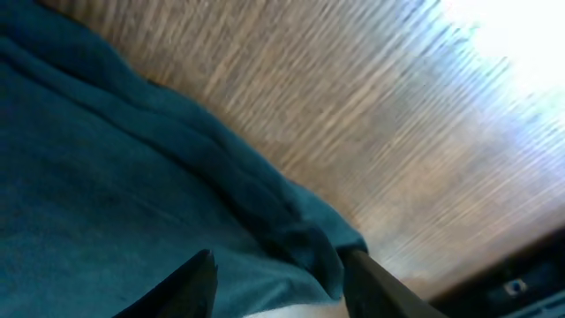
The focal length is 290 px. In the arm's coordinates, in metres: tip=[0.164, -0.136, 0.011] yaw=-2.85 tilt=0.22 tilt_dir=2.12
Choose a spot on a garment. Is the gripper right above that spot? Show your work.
Garment: at (138, 186)
Where the gripper would land: (277, 217)
Error right in the picture ~ -0.048 m
Error up in the picture ~ 0.018 m
Picture right, in the arm's axes = (cos(yaw), sin(yaw)) = (cos(-2.85), sin(-2.85)) = (-0.958, -0.287)
Picture up, in the arm's axes = (-sin(yaw), cos(yaw)) = (0.287, -0.958)
Move = error right * picture right + error up * picture up = -0.048 * (-0.958, -0.287) + 0.018 * (0.287, -0.958) = (0.051, -0.003) m
New position = tip + move = (0.164, -0.136) + (0.051, -0.003) = (0.215, -0.139) m
Distance to move = sqrt(0.051**2 + (-0.003)**2) = 0.051 m
Lined up (within 0.02 m)? 0.051 >= 0.02, so no
